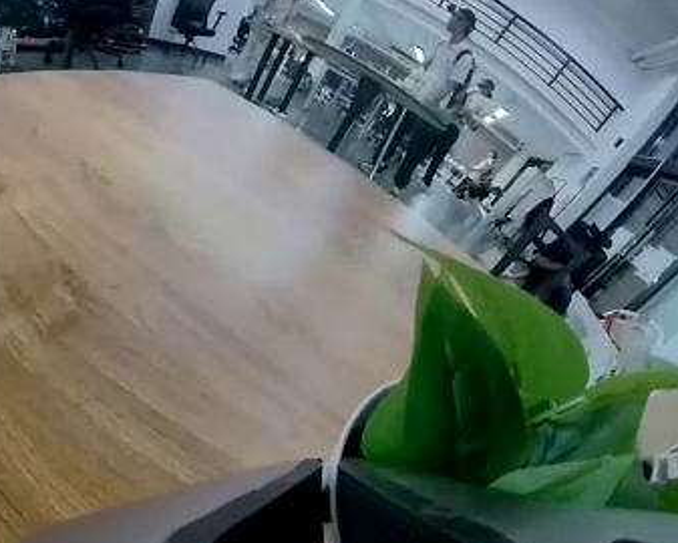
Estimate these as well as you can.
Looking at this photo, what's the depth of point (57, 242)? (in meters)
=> approx. 0.184 m
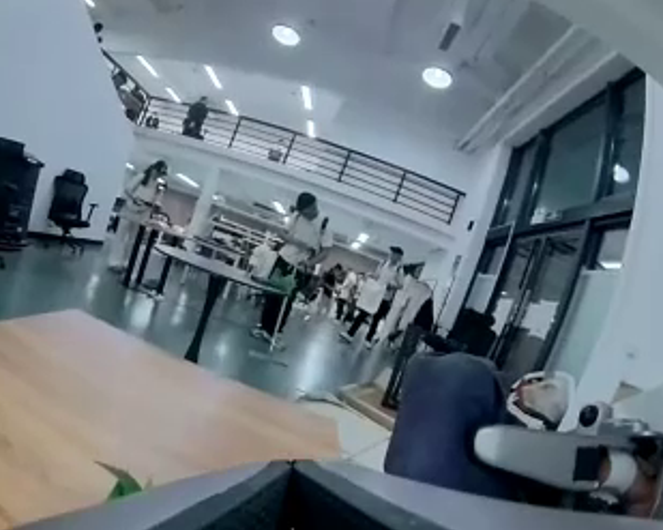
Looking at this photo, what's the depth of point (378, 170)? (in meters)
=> approx. 6.720 m
